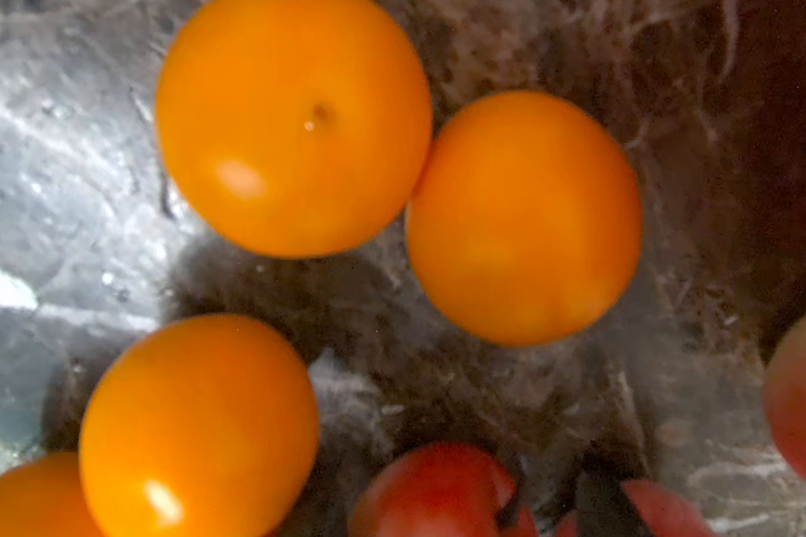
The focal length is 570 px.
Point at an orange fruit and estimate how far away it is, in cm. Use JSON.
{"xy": [296, 113], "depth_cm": 5.9}
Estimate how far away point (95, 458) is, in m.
0.077
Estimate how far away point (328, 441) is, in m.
0.113
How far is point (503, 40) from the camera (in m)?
0.089
